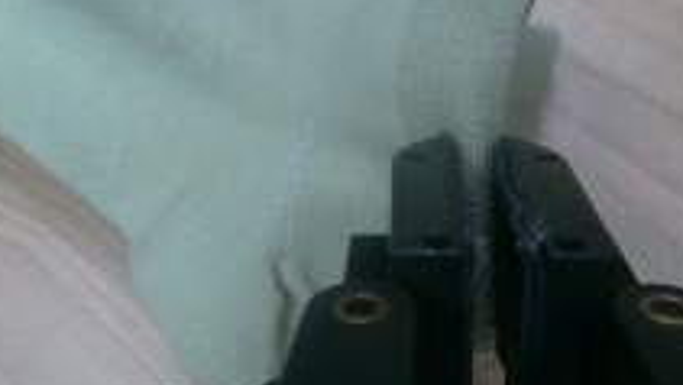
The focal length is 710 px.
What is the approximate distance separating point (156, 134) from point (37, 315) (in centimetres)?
4.8

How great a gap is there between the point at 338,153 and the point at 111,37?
7.3 centimetres

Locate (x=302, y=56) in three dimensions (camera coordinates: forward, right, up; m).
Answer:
(0.151, -0.008, 0.029)

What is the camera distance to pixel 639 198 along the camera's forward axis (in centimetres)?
15.1

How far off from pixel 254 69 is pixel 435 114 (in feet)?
0.189

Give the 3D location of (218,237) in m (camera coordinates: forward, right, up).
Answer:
(0.147, -0.025, -0.009)

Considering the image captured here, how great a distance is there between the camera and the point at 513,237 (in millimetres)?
83

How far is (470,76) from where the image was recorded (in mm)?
108

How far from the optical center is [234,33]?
16.2cm

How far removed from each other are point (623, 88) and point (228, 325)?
102mm

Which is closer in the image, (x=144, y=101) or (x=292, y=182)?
(x=292, y=182)

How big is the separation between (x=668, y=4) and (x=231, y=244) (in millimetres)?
117

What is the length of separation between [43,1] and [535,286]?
6.07 inches

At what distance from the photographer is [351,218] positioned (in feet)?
0.437

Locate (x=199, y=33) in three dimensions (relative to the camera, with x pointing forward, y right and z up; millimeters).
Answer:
(165, -33, 37)

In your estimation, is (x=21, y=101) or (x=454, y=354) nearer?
(x=454, y=354)

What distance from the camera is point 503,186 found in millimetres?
92

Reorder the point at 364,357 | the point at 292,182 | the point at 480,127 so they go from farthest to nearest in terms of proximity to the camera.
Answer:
1. the point at 292,182
2. the point at 480,127
3. the point at 364,357

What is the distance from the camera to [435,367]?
77 mm

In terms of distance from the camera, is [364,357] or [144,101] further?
[144,101]

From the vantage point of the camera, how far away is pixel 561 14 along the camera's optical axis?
0.547ft

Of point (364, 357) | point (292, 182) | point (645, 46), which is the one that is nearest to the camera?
point (364, 357)

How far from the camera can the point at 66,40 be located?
178mm
